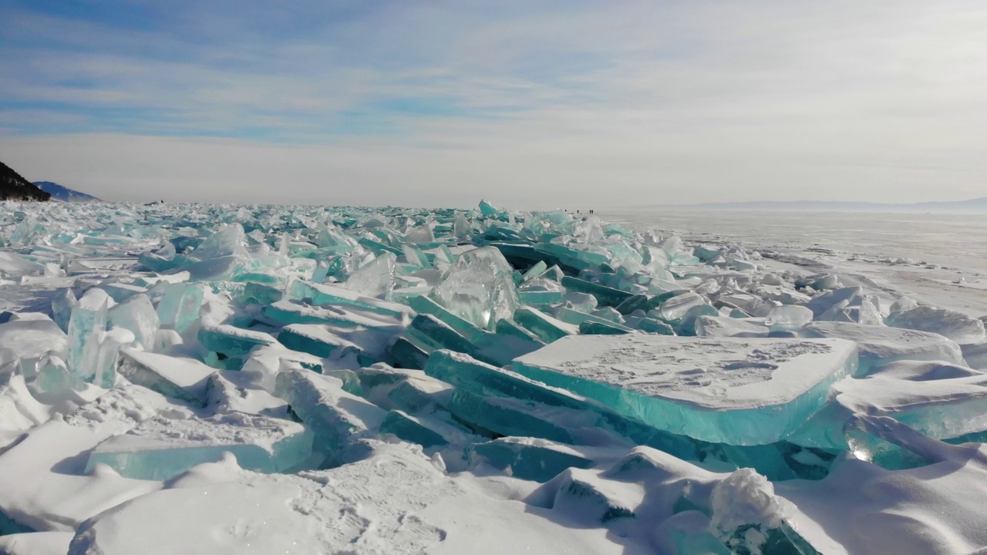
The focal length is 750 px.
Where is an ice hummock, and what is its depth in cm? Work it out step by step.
Location: (204, 445)
Opposite edges: (90, 454), (311, 438)
Size in pixels = √((311 − 90)² + (454 − 438)²) = 222 px
Physical size ≈ 143.9 cm
Distance from the camera = focal length × physical size / size in pixels = 750 × 143.9 / 222 = 486.1 cm
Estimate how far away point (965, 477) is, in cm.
460.8
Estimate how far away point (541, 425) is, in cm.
563.3
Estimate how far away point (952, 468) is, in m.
4.71
